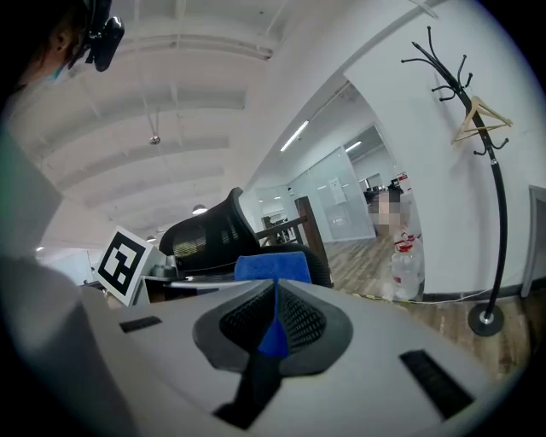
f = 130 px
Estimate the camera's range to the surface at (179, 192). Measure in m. 4.204
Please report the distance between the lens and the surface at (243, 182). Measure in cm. 314.3
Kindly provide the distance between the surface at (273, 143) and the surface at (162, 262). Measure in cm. 199.7
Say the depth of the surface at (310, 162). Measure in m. 3.477
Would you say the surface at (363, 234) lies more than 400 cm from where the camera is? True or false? False.
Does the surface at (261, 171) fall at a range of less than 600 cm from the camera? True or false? True.
